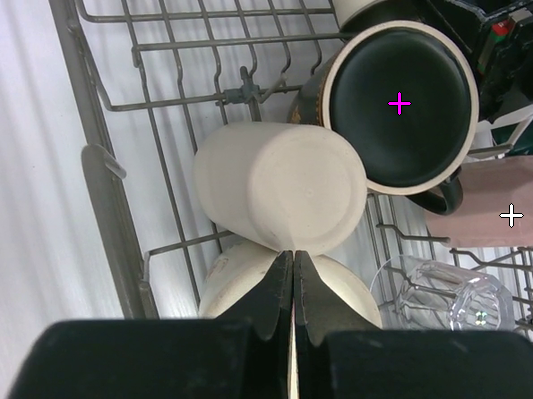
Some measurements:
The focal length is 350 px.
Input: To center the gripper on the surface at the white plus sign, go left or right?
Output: right
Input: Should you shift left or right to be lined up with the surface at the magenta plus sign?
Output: right
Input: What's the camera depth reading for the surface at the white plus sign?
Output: approx. 27.6 centimetres
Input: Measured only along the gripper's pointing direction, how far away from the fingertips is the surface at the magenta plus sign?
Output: approx. 10.5 centimetres
